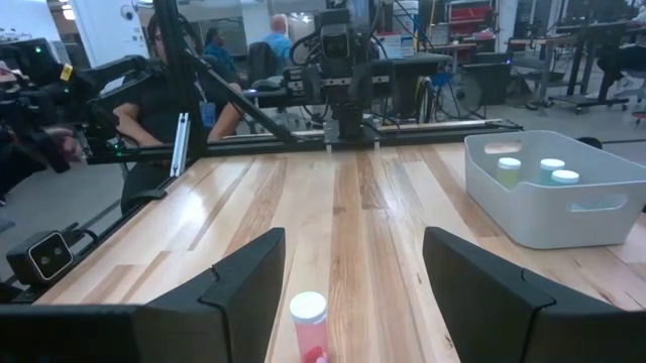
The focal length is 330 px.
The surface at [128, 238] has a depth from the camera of 45.6 centimetres.
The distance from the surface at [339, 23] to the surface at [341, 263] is 40.6 centimetres.
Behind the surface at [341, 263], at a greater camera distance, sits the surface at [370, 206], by 11.8 centimetres.
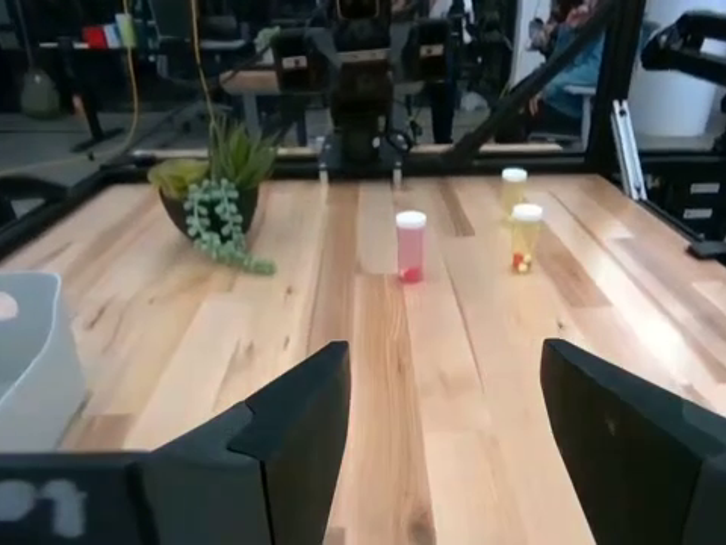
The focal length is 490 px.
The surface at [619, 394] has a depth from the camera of 7.2 centimetres.
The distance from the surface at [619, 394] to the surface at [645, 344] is 34.0 centimetres.
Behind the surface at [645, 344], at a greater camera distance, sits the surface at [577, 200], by 27.4 centimetres.
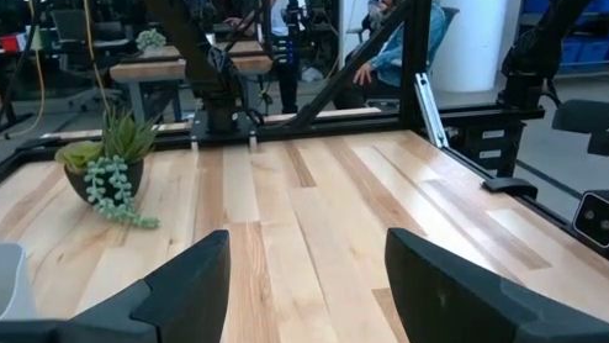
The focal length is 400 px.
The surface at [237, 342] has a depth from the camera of 30.8 centimetres.
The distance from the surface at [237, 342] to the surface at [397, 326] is 12.9 centimetres.
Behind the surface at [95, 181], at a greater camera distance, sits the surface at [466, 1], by 317.4 centimetres.
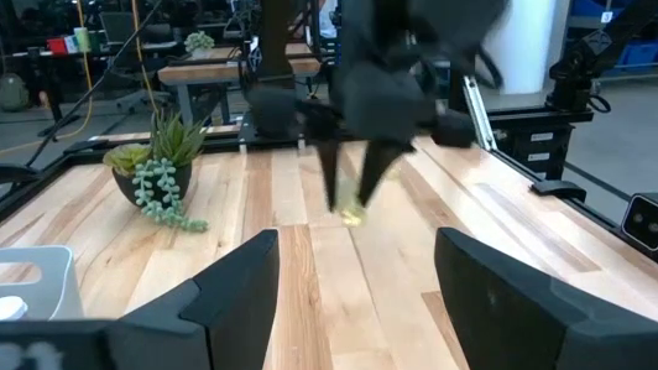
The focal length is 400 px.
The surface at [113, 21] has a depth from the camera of 346.4 centimetres.
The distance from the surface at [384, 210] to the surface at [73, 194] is 46.3 centimetres.
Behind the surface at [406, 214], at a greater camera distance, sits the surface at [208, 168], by 17.6 centimetres.
